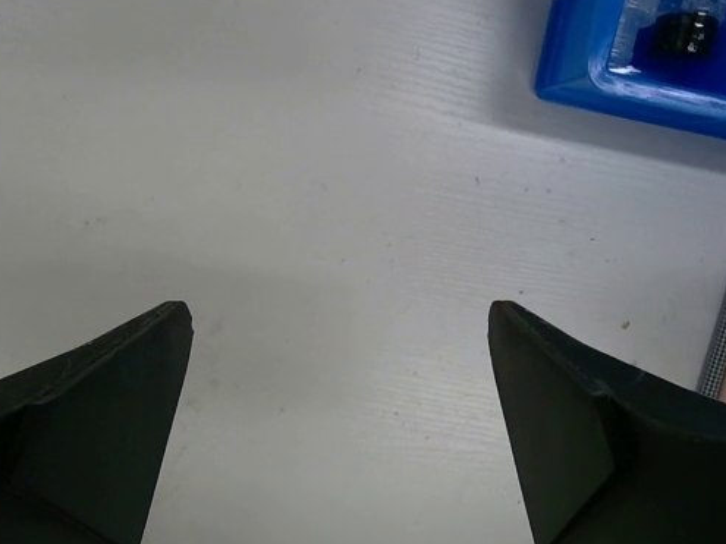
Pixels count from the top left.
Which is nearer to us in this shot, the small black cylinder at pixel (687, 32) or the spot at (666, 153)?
Looks like the small black cylinder at pixel (687, 32).
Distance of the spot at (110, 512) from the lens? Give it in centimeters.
It's 10.4 centimeters away.
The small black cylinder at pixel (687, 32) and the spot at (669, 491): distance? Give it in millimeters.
Close to 303 millimeters.
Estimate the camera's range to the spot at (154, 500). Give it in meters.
Looks like 0.366 meters.
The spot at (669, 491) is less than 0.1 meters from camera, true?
Yes.
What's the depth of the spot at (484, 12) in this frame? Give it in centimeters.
About 31.6 centimeters.
